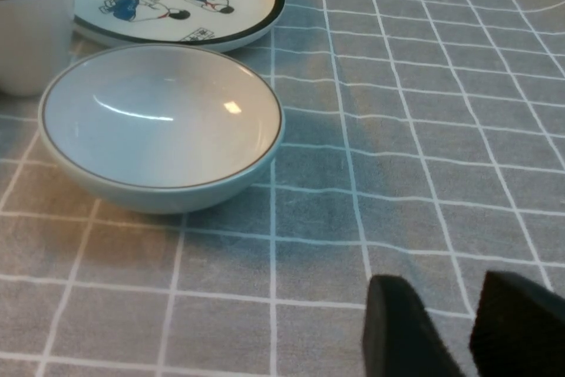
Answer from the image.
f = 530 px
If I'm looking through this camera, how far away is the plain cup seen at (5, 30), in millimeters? About 302 mm.
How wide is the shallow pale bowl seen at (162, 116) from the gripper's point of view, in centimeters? Somewhere near 12.0 cm.
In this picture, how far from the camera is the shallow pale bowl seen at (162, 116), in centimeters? Maybe 33.0 cm.
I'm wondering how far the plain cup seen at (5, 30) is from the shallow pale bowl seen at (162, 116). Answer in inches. ~3.9 in
